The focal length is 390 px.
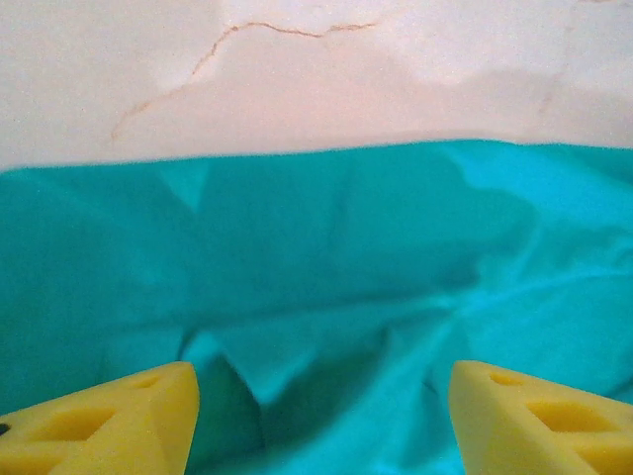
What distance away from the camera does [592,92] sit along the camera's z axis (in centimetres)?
25.0

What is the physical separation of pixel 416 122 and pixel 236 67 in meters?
0.086

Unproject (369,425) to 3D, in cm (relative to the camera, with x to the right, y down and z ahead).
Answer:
(2.0, 7.2, 14.8)

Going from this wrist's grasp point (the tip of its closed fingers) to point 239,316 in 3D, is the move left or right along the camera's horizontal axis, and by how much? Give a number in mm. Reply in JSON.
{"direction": "left", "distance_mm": 29}

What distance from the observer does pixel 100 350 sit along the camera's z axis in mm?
116

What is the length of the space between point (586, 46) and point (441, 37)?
127 mm

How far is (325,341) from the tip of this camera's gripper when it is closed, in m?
0.055

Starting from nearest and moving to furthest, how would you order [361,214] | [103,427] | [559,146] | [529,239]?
[103,427], [361,214], [529,239], [559,146]

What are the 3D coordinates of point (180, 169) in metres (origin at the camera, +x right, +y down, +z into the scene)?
(-0.046, -0.023, 0.130)

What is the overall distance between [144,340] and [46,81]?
86mm

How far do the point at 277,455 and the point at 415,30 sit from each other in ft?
0.637

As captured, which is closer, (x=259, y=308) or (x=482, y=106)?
(x=259, y=308)

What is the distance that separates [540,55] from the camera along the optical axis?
0.229 metres

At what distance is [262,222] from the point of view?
0.460 feet

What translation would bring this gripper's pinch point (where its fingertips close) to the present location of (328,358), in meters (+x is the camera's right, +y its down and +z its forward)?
(0.003, 0.012, 0.055)

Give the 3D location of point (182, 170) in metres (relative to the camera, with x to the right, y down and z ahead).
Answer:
(-0.045, -0.022, 0.130)

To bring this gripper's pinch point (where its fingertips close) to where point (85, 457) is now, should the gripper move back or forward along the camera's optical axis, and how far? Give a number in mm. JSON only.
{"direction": "back", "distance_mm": 37}

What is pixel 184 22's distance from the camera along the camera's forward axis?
0.140 meters

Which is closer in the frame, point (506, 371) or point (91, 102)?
point (506, 371)

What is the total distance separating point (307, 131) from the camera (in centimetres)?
15.7

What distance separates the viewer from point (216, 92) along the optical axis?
0.468 feet

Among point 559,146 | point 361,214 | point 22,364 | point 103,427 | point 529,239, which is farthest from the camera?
point 559,146

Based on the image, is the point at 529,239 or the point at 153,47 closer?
the point at 153,47

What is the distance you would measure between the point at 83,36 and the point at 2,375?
10.6 centimetres

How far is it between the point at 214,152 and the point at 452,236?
113mm

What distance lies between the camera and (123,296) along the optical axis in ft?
0.391

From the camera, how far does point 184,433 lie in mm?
87
